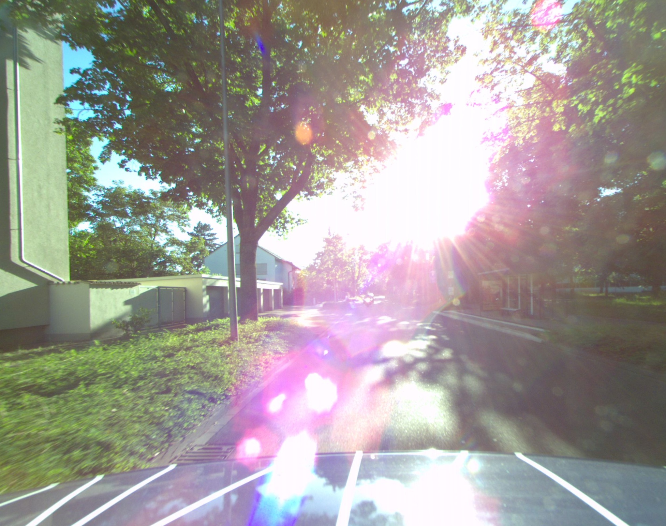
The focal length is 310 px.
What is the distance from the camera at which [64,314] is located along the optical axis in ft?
35.4

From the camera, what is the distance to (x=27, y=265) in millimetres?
10446

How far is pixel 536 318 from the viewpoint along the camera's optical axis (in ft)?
53.2

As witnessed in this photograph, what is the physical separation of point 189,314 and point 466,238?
1989 centimetres

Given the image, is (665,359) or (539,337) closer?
(665,359)

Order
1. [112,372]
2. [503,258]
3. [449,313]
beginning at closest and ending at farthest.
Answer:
1. [112,372]
2. [503,258]
3. [449,313]

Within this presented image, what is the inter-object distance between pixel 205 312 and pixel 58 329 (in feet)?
20.1

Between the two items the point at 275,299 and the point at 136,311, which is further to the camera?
the point at 275,299

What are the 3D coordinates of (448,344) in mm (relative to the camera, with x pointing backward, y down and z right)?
(-9883, 2739, 3937)

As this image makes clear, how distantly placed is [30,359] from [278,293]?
22026 millimetres

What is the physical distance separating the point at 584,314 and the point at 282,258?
36.3 m

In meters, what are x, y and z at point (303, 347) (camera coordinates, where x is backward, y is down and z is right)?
(-9.16, 2.55, -0.83)

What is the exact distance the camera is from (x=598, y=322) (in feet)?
42.0

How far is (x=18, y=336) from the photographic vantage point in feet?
33.1

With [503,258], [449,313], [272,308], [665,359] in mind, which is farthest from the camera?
[272,308]

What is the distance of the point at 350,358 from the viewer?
7783 mm

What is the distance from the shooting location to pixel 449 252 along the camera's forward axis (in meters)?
25.1

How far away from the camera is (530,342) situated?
9.17 metres

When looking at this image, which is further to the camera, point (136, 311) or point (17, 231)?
point (136, 311)

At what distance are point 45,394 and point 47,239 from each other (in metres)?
9.90

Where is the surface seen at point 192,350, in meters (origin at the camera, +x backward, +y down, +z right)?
(-5.92, 1.67, -2.58)

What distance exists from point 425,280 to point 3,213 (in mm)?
41901

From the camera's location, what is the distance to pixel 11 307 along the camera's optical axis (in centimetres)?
982
